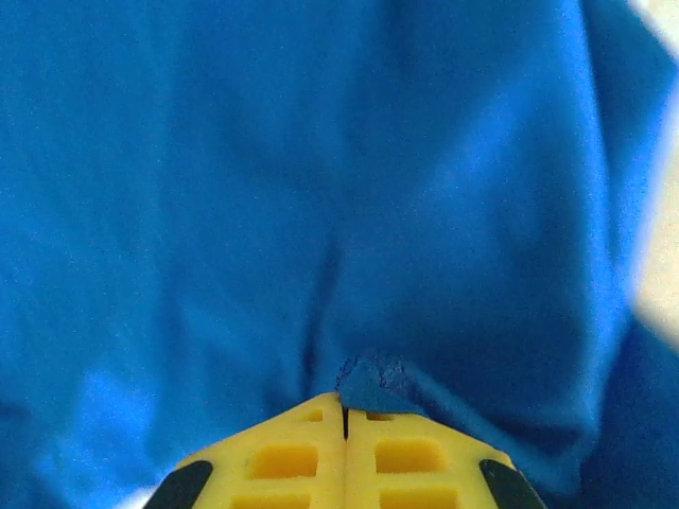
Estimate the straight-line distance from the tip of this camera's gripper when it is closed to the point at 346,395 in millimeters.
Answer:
11

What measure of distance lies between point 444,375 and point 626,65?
90 mm

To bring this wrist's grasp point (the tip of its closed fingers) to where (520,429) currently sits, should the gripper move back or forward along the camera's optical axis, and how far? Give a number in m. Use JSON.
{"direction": "forward", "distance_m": 0.020}

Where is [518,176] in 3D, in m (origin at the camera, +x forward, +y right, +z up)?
(0.105, 0.045, 0.021)

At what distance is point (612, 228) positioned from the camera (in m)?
0.104

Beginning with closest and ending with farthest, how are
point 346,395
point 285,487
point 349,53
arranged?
point 285,487
point 346,395
point 349,53

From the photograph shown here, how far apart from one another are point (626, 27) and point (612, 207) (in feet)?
0.134

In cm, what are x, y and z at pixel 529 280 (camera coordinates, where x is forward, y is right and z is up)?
(11.0, 5.0, -0.6)

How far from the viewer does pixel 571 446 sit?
110 millimetres

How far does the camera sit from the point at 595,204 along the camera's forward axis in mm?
101

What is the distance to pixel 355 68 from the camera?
11.3 centimetres

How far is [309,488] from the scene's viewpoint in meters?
0.058

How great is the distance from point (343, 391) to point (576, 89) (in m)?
0.087

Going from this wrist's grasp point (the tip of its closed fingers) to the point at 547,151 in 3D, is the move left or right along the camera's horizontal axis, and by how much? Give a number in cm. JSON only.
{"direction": "right", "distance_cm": 5.1}

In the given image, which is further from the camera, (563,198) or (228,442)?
(563,198)

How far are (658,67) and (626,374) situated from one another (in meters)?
0.074

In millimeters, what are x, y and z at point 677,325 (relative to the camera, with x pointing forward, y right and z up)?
(99, 81, -16)

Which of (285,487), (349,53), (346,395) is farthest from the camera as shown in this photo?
(349,53)

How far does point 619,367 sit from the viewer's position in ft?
0.349

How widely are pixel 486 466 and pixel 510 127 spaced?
79mm

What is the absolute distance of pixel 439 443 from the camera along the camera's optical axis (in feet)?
0.226

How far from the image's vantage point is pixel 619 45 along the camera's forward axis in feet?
0.313

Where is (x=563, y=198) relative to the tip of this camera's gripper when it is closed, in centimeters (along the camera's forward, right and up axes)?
(0.9, 5.5, 5.0)

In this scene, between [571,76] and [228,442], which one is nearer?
[228,442]

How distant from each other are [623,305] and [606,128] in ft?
0.146

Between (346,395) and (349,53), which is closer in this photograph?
(346,395)

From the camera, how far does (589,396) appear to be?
10.7 centimetres
